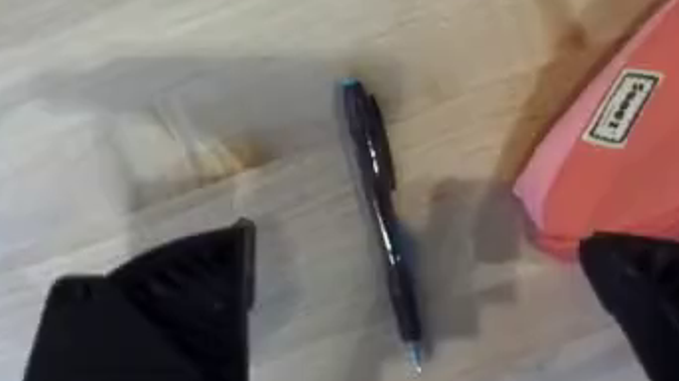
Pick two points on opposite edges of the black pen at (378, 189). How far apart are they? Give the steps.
Actual size ≈ 14.3 cm
Edge pixels: (352, 81), (422, 364)
Size in the image = √((422 − 352)² + (364 − 81)²) = 292 px
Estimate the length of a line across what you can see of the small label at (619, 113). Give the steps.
Actual size ≈ 4.0 cm
Edge pixels: (602, 145), (643, 70)
Size in the image = √((643 − 602)² + (145 − 70)²) = 85 px
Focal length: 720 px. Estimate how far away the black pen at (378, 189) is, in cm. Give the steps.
Distance = focal length × actual size ÷ size in the image = 720 × 14.3 ÷ 292 = 35.3 cm
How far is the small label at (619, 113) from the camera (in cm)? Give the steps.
Distance = focal length × actual size ÷ size in the image = 720 × 4.0 ÷ 85 = 33.9 cm
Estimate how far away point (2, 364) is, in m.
0.341
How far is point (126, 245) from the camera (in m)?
0.344
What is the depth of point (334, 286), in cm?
35.2
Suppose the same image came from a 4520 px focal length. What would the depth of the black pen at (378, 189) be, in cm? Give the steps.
Distance = focal length × actual size ÷ size in the image = 4520 × 14.3 ÷ 292 = 221.4 cm
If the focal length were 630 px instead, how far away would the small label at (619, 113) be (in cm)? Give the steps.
Distance = focal length × actual size ÷ size in the image = 630 × 4.0 ÷ 85 = 29.6 cm
